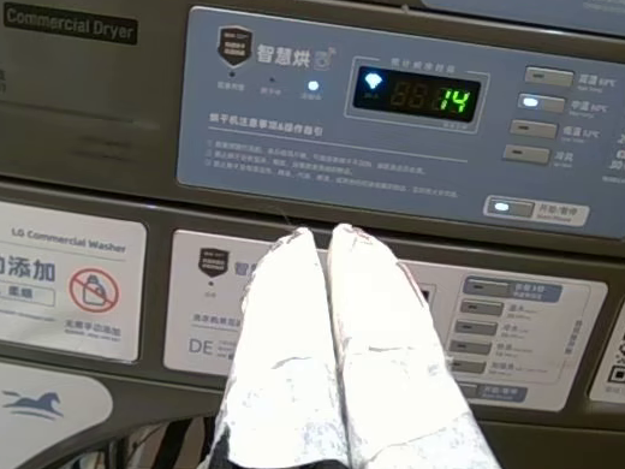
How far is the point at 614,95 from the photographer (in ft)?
1.465

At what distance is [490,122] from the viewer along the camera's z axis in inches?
17.68

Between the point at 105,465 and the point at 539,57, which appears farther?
the point at 105,465

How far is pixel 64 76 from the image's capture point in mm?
439

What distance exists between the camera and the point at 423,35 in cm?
43.0

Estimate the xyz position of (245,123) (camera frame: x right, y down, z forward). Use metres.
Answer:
(-0.038, -0.063, 0.448)

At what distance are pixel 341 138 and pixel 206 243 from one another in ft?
0.345

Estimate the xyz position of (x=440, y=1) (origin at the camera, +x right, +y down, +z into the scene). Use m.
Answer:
(0.066, -0.121, 0.422)

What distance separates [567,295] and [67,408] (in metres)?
0.343

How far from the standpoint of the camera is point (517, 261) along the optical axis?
0.490 metres

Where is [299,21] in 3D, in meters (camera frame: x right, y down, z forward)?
(-0.007, -0.113, 0.425)

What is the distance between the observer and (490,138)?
45.3cm

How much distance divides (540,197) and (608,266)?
7.0 centimetres

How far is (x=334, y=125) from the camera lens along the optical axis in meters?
0.448

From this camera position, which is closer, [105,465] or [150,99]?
[150,99]

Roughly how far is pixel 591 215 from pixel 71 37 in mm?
317

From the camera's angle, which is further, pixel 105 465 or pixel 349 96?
pixel 105 465

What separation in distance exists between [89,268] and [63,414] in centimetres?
12.0

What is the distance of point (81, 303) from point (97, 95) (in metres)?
0.139

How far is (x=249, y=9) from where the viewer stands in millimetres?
423

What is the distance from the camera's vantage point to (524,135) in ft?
1.488
